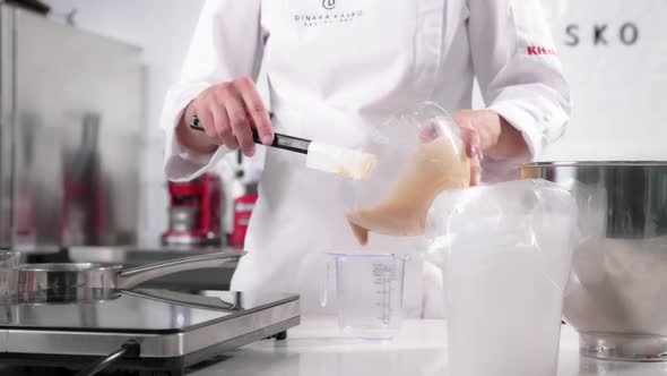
The white silicone spatula seen at [319, 155] from the plastic measuring cup seen at [367, 293], distance? Reply in plain English.
About 0.19 m, straight-line.
How far does the metal pot seen at [100, 279] lie from the point of view of this shot? Reply in plain English.
1.53 m, roughly.
